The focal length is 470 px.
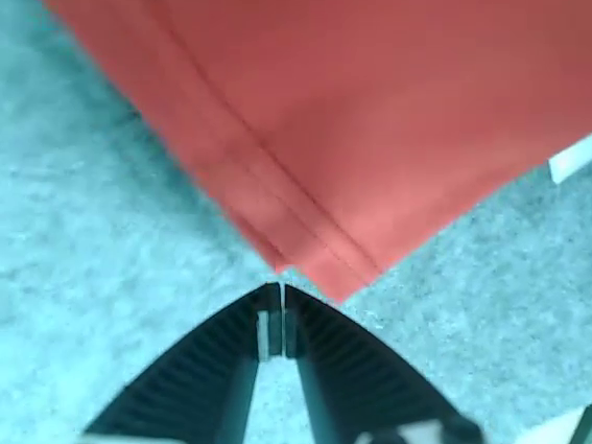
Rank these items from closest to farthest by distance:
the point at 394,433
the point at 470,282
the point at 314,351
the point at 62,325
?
the point at 394,433 → the point at 314,351 → the point at 62,325 → the point at 470,282

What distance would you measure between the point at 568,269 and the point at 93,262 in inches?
6.11

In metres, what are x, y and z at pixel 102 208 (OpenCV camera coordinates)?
(-0.050, -0.004, 0.123)

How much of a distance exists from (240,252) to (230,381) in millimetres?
50

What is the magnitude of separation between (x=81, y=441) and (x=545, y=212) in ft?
0.47

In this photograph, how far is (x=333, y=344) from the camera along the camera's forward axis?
10.7cm

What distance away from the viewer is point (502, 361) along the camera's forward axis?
7.14 inches

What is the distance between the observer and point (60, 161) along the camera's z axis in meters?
0.12

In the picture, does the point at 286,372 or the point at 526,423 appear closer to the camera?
the point at 286,372

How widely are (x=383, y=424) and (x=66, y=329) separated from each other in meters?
0.10

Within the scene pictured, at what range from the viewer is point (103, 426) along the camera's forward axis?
82 mm

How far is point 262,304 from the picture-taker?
0.396 ft

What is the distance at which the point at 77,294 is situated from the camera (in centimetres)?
13.5

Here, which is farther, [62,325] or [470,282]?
[470,282]

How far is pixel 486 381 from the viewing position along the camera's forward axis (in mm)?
184

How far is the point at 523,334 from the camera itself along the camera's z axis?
17.6 cm

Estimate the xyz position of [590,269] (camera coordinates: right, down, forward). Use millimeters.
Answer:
(105, 17, 167)
